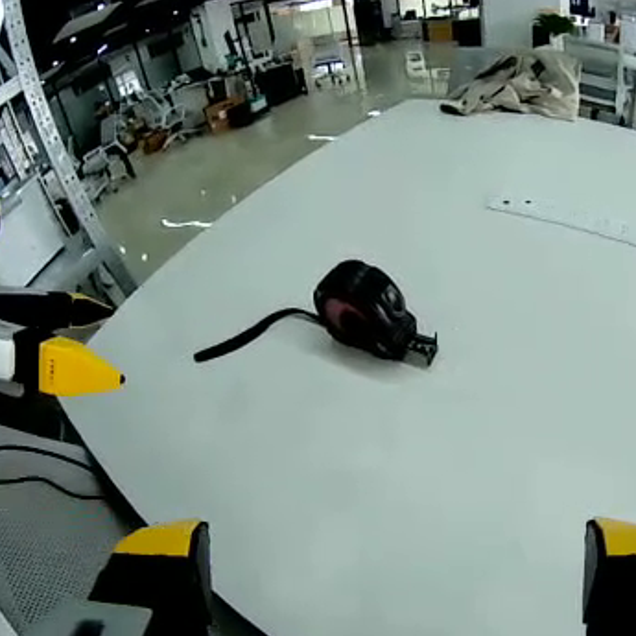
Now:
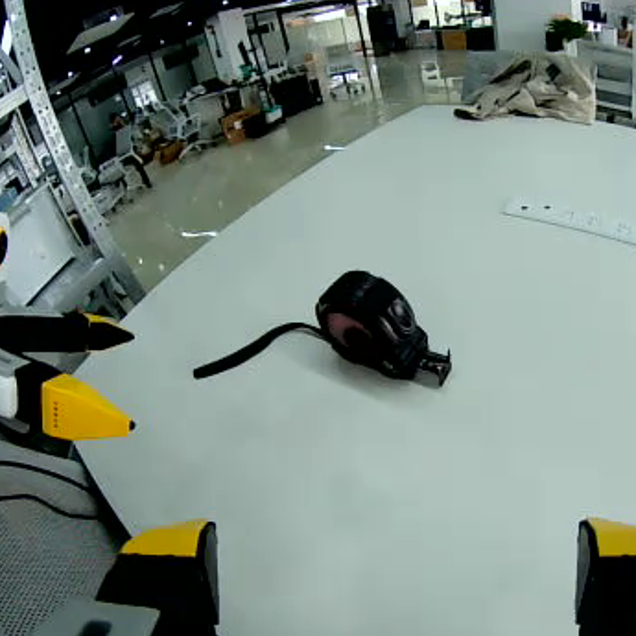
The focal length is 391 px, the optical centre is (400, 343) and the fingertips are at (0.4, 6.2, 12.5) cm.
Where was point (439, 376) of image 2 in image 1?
[427, 357]
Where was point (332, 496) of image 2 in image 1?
[330, 470]
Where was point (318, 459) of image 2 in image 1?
[316, 436]
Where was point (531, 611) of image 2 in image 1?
[521, 583]
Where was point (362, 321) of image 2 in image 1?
[357, 306]
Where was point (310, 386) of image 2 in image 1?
[306, 368]
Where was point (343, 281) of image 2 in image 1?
[339, 269]
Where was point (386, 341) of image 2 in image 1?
[379, 325]
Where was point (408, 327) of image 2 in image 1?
[399, 311]
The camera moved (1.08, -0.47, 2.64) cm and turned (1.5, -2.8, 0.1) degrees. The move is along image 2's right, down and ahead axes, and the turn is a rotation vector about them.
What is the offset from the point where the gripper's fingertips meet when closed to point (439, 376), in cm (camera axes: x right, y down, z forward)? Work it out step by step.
In image 1: (427, 357)
Lens distortion: small
Corrected for the turn = (427, 357) rotated by (-1.5, 2.8, -0.1) degrees = (446, 367)
Disparity in y = 367 − 376 = -9 px, too small to triangulate
Depth by eye ≈ 33.0 cm
Right of the camera = (x − centre x) × depth / focal length = (439 − 400) × 33.0 / 391 = 3.3 cm
Down from the camera = (y − centre y) × depth / focal length = (376 − 343) × 33.0 / 391 = 2.8 cm
From the fingertips = (right, down, depth) − fingertips = (3.3, 2.8, 33.0) − (0.4, 6.2, 12.5) = (2.9, -3.4, 20.5) cm
Would the fingertips close on that exact spot? no
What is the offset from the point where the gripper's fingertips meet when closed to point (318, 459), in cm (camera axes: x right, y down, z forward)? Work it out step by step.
In image 1: (316, 436)
Lens distortion: too large to triangulate
Depth by eye ≈ 30.3 cm
Right of the camera ≈ -6.7 cm
Down from the camera ≈ 9.5 cm
From the fingertips = (right, down, depth) − fingertips = (-6.7, 9.5, 30.3) − (0.4, 6.2, 12.5) = (-7.1, 3.3, 17.8) cm
Would the fingertips close on that exact spot? no
